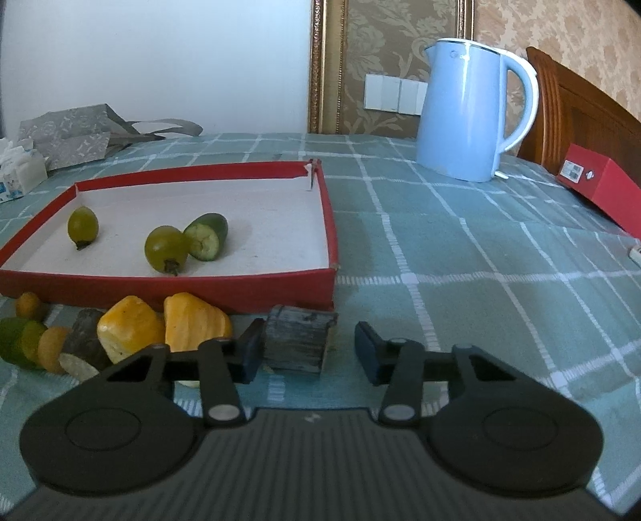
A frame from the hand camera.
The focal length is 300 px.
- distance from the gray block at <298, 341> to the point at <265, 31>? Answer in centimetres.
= 77.7
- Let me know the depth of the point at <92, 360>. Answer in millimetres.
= 112
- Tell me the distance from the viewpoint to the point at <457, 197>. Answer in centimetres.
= 35.8
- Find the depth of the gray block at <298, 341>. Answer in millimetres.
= 131
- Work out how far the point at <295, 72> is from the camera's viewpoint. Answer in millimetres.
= 667
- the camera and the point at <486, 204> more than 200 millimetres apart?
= yes
